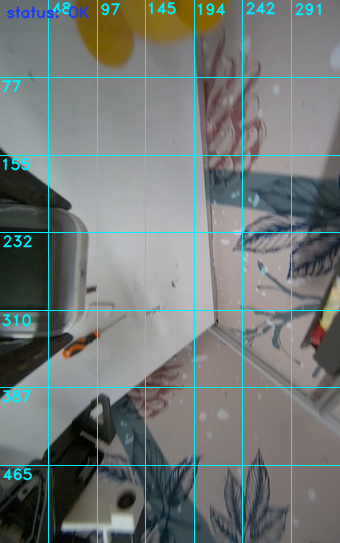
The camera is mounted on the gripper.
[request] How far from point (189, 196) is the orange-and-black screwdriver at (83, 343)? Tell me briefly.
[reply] About 41.2 centimeters apart.
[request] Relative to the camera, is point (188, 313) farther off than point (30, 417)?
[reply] Yes
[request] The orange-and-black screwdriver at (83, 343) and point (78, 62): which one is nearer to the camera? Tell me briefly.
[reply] Point (78, 62) sits closer.
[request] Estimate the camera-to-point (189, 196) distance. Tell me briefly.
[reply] Approximately 46.7 centimeters.
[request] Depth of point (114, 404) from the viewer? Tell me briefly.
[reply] 73.7 centimeters, roughly.
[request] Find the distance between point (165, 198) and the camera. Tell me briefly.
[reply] Looks like 43.1 centimeters.
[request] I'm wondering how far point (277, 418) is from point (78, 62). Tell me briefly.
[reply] Straight line: 92.7 centimeters.
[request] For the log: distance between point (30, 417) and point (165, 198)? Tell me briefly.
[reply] ~59.8 centimeters
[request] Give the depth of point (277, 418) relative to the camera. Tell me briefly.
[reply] 61.6 centimeters from the camera.
